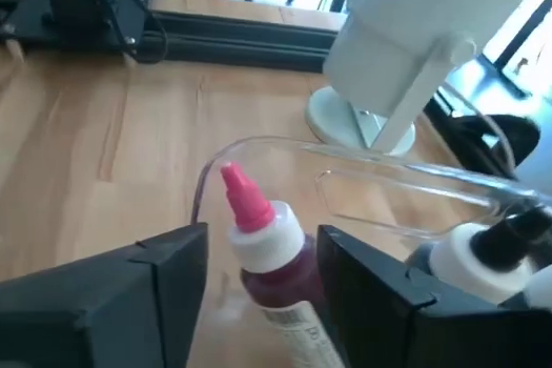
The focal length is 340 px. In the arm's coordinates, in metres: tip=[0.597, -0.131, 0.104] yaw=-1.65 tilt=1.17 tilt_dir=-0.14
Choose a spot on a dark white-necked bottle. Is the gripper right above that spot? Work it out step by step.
Dark white-necked bottle: pixel (496, 242)
Spot straight below the gripper: (267, 238)
Gap right in the image ~ 0.075 m
Gap up in the image ~ 0.001 m
Image right, in the arm's axes = (cos(yaw), sin(yaw)) = (cos(-1.65), sin(-1.65)) = (-0.079, -0.997)
Image up, in the arm's axes = (-sin(yaw), cos(yaw)) = (0.997, -0.079)
Move = gap right * image right + gap up * image up = 0.075 * (-0.079, -0.997) + 0.001 * (0.997, -0.079) = (-0.005, -0.075) m
Goal = tip + move = (0.597, -0.131) + (-0.005, -0.075) = (0.592, -0.206) m
Distance to move = sqrt((-0.005)**2 + (-0.075)**2) = 0.075 m
Lined up (within 0.02 m)? 0.075 >= 0.02, so no
